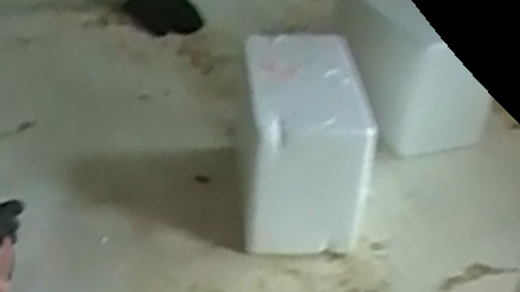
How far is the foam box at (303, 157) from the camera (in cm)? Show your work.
Edges: (310, 34), (310, 254)
Actual span ≈ 22.8 cm
Apparent span = 254 - 34 = 220 px
Focal length ≈ 840 px
Distance = focal length · actual span / apparent span = 840 · 22.8 / 220 = 87.1 cm
